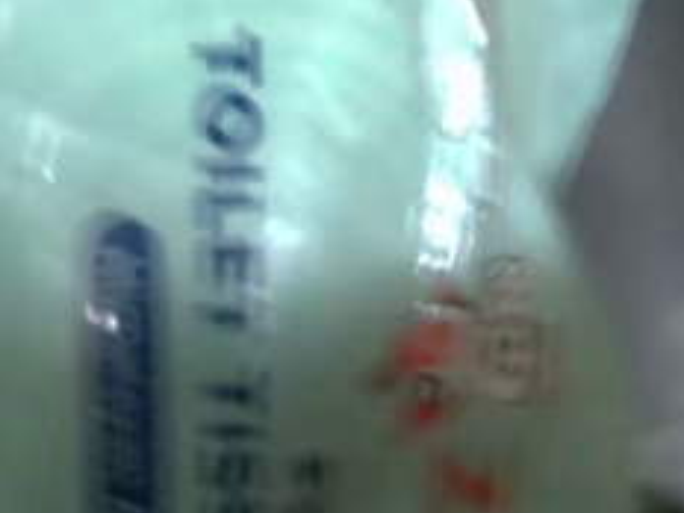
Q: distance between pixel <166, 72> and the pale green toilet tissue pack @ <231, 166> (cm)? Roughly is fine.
1 cm.

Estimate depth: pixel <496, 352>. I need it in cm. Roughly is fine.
8 cm.

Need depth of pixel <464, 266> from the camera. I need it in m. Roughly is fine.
0.08 m.

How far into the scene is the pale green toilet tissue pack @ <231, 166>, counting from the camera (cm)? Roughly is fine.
7 cm.

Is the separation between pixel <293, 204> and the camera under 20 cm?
Yes.

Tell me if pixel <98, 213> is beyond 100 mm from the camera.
No.

